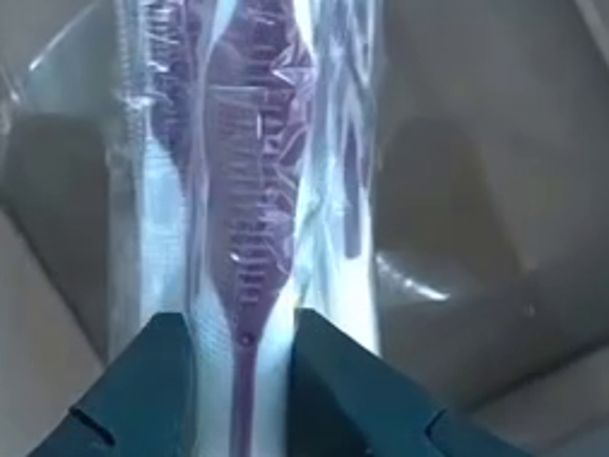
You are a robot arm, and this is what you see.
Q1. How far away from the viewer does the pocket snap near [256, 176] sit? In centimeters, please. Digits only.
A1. No pocket snap in view

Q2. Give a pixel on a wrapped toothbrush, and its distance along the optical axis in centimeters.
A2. [239, 80], 10.3 cm

